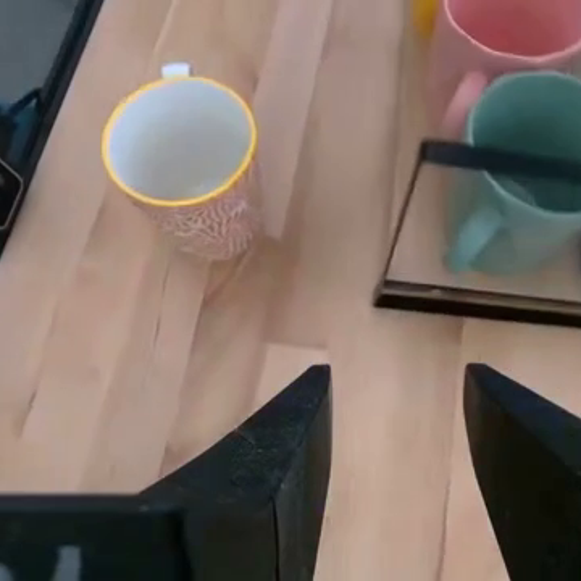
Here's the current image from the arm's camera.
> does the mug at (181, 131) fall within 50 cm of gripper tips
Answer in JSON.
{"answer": true}
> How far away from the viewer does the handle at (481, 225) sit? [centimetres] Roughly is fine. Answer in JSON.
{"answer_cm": 26}
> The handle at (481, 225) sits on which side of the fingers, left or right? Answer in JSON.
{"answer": "right"}
